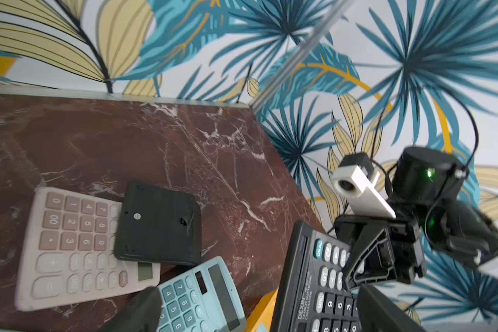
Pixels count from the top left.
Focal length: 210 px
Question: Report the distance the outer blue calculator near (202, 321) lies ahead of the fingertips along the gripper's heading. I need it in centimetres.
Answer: 12.4 centimetres

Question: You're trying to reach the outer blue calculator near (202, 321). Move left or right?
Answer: Left

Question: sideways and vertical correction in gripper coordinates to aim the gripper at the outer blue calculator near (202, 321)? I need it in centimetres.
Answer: 8.5 centimetres to the left, 23.6 centimetres down

